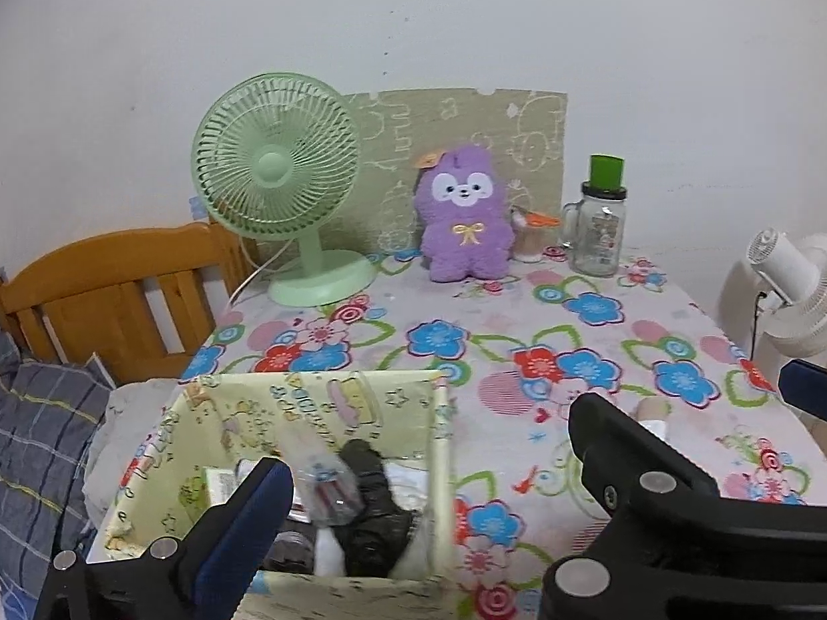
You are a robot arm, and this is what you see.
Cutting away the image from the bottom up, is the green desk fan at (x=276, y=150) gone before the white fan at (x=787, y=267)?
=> no
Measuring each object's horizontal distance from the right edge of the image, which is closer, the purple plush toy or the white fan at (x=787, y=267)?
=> the white fan
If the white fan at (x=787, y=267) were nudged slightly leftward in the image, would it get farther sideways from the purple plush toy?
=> no
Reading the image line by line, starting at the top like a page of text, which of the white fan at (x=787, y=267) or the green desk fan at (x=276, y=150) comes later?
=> the white fan
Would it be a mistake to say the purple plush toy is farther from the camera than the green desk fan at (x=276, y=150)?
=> no
